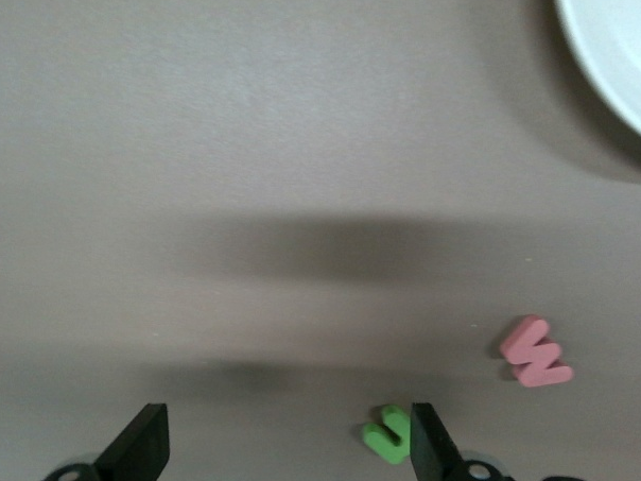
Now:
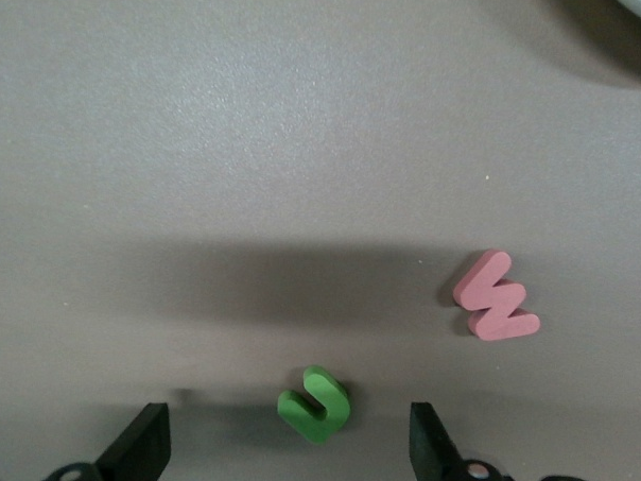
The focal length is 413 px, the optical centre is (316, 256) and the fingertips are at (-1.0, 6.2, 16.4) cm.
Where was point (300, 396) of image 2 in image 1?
[380, 428]
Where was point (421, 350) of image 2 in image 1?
[474, 392]
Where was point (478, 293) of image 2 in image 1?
[521, 351]
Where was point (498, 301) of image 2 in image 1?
[537, 357]
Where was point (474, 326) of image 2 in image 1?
[518, 375]
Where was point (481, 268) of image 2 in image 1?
[523, 331]
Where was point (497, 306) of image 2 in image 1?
[537, 361]
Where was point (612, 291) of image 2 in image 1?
[635, 348]
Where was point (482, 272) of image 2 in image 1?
[524, 335]
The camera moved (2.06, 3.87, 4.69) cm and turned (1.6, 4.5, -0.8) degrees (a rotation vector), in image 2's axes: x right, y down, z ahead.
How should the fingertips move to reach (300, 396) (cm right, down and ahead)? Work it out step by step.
Same point in image 1: (380, 428)
Lens distortion: small
With the camera's turn undone = (380, 428) rotated by (-1.6, -4.5, 0.8) degrees = (345, 441)
Shift in x = 345 - 300 = 45 px
Pixels from centre = 345 - 316 = 29 px
Depth = (focal length * move right - pixels from centre * move ahead) / shift = (413 * 2.06 - 29 * 4.69) / 45 = (850.78 - 136.01) / 45 = 714.77 / 45 = 15.9 cm
Right of the camera = (x - centre x) * depth / focal length = (300 - 316) * 15.9 / 413 = -0.6 cm
Down from the camera = (y - centre y) * depth / focal length = (396 - 256) * 15.9 / 413 = 5.4 cm
From the fingertips = (right, down, depth) - fingertips = (-0.6, 5.4, 15.9) - (-1.0, 6.2, 16.4) = (0.4, -0.8, -0.5) cm
Between the fingers? yes
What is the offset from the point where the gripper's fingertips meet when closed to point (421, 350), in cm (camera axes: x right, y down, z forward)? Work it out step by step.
Same point in image 1: (474, 392)
Lens distortion: small
With the camera's turn undone = (474, 392) rotated by (-1.6, -4.5, 0.8) degrees = (437, 403)
Shift in y = 403 - 350 = 53 px
Pixels from centre = 403 - 256 = 147 px
Depth = (focal length * move down - pixels from centre * move ahead) / shift = (413 * 3.87 - 147 * 4.69) / 53 = (1598.31 - 689.43) / 53 = 908.88 / 53 = 17.1 cm
Right of the camera = (x - centre x) * depth / focal length = (421 - 316) * 17.1 / 413 = 4.3 cm
Down from the camera = (y - centre y) * depth / focal length = (350 - 256) * 17.1 / 413 = 3.9 cm
From the fingertips = (right, down, depth) - fingertips = (4.3, 3.9, 17.1) - (-1.0, 6.2, 16.4) = (5.3, -2.3, 0.7) cm
Between the fingers? no
